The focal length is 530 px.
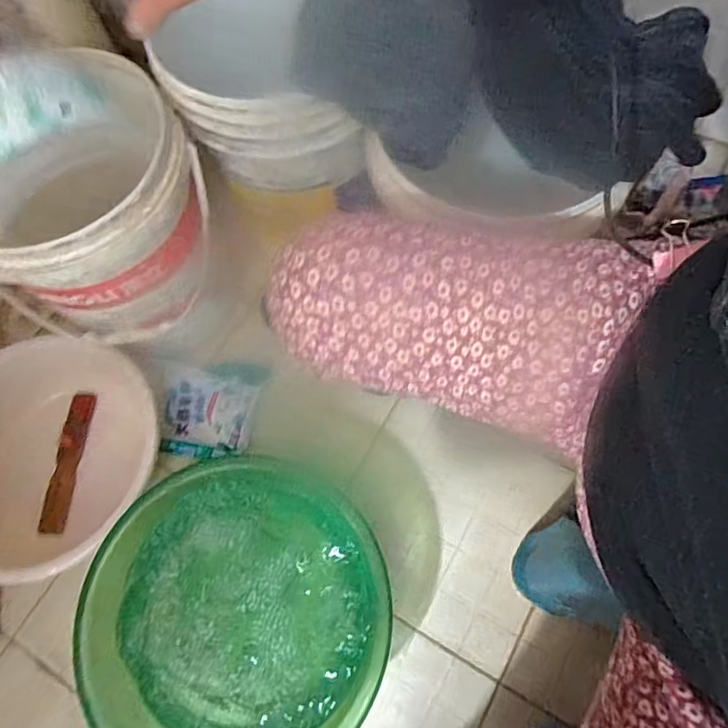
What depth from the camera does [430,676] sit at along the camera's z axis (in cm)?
70.0

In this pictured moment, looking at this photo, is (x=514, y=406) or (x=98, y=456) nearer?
(x=514, y=406)

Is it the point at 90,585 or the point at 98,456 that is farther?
the point at 98,456

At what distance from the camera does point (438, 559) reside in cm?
74.5

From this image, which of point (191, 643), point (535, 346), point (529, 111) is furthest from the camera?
point (191, 643)

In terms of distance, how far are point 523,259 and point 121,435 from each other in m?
0.73

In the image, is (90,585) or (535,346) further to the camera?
(90,585)

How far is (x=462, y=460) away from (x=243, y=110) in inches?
22.13

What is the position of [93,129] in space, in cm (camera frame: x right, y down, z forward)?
(-29.1, -25.2, 56.7)

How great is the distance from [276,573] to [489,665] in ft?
1.01

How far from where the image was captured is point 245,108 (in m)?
0.60

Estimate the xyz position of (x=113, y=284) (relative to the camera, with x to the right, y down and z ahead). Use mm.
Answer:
(-309, -99, 651)

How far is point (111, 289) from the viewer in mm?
658

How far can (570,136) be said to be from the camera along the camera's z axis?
1.815ft

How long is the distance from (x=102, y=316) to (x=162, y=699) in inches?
19.19

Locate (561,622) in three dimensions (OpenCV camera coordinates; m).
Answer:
(0.269, 0.353, 0.719)

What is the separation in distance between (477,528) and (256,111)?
2.024ft

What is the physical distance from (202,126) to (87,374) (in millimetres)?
442

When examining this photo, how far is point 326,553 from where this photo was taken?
69.0 cm

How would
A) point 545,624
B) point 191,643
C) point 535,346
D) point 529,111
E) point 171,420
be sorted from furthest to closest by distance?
point 171,420, point 545,624, point 191,643, point 529,111, point 535,346

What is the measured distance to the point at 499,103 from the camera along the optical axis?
0.56 m

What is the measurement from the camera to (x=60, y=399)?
830 mm

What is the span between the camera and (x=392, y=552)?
748 millimetres
